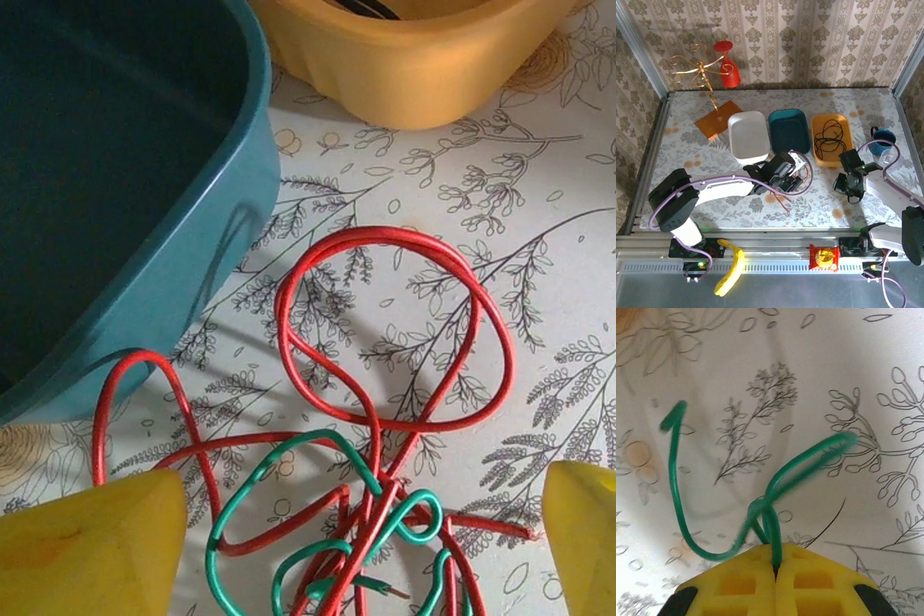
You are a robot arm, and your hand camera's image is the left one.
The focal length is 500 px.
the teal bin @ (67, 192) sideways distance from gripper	left: 12.6 centimeters
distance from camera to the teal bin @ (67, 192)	21.3 centimeters
